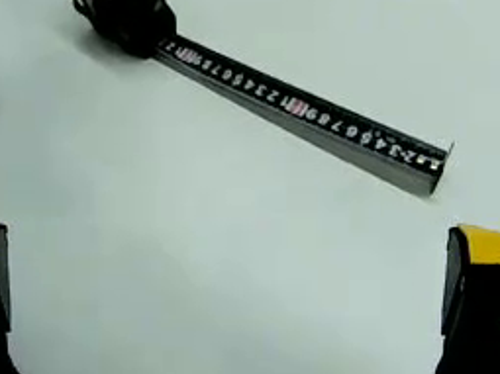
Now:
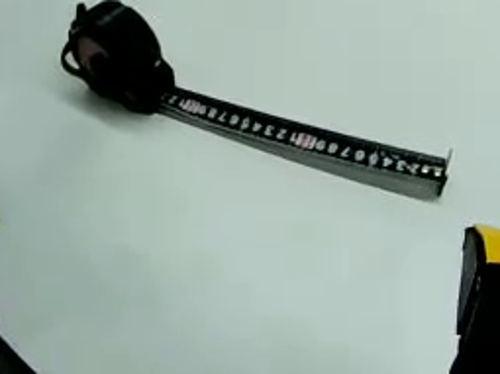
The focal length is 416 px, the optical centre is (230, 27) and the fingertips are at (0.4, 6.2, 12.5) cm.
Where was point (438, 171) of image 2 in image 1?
[436, 164]
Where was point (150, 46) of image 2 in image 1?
out of view
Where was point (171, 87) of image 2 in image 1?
[171, 33]
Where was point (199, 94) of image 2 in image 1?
[196, 44]
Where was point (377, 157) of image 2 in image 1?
[371, 137]
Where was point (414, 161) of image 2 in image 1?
[411, 148]
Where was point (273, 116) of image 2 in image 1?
[267, 76]
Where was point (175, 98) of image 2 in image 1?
[172, 46]
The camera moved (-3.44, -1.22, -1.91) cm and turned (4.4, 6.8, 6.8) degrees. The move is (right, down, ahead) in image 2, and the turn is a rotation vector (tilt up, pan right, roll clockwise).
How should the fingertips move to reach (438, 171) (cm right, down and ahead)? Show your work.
Match in image 1: (436, 164)
Lens distortion: too large to triangulate
Depth ≈ 23.8 cm
Right of the camera ≈ 13.7 cm
Down from the camera ≈ 9.6 cm
From the fingertips = (right, down, depth) - fingertips = (13.7, 9.6, 23.8) - (0.4, 6.2, 12.5) = (13.3, 3.4, 11.3) cm
Would the fingertips close on that exact spot? no
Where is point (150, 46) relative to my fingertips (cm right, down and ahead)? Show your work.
Match in image 1: out of view, so can't triangulate
Depth ≈ 32.8 cm
Right of the camera ≈ -6.5 cm
Down from the camera ≈ 1.5 cm
From the fingertips = (right, down, depth) - fingertips = (-6.5, 1.5, 32.8) - (0.4, 6.2, 12.5) = (-6.9, -4.7, 20.3) cm
Would the fingertips close on that exact spot? no
